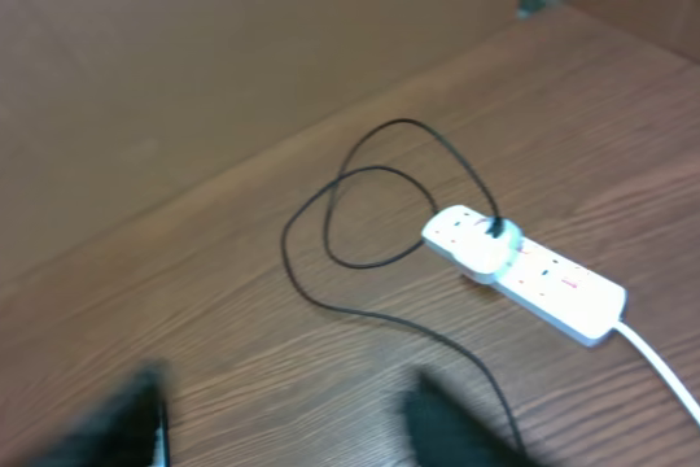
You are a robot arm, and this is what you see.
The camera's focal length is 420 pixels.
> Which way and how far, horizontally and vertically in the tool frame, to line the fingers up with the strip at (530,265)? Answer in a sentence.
You'd move 24.9 cm right and 14.5 cm down.
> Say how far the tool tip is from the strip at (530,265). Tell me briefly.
Around 42.8 cm, I'd say.
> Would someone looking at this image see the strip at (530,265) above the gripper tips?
Yes.
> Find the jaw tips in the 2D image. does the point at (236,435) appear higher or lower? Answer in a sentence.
In the 2D image, the point at (236,435) appears lower than the jaw tips.
